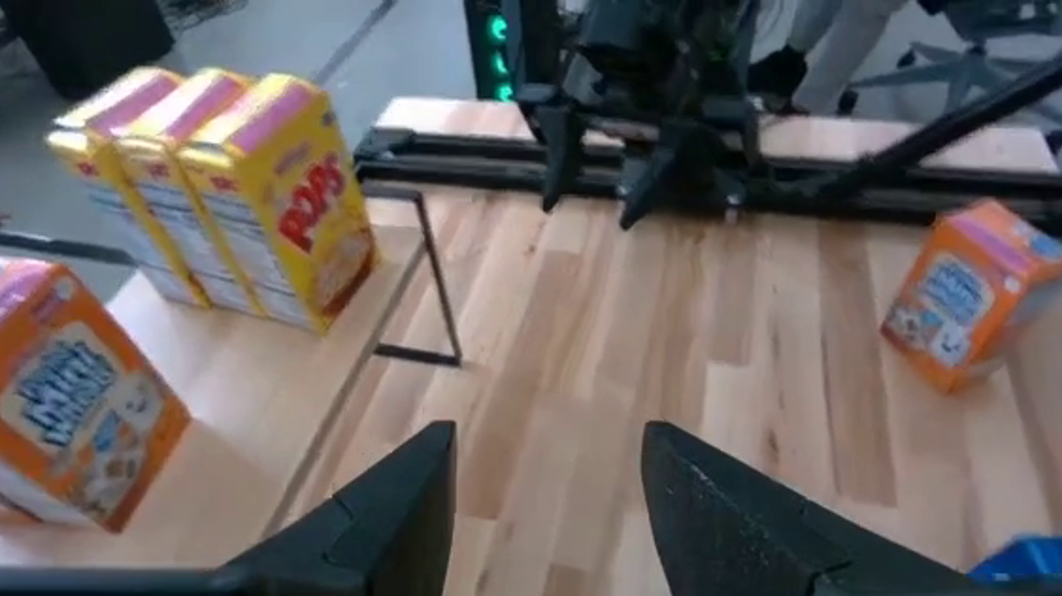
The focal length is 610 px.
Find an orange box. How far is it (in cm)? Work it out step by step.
Position in the image: (995, 266)
Opposite edges: (910, 359), (1026, 224)
Size in pixels = √((1026 - 910)² + (359 - 224)²) = 178 px
True size ≈ 12.4 cm
Distance = focal length × true size / size in pixels = 610 × 12.4 / 178 = 42.5 cm
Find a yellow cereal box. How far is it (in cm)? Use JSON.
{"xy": [265, 159], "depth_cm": 29.5}
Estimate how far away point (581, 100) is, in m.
0.46
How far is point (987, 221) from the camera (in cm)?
40.3
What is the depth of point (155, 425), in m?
0.31
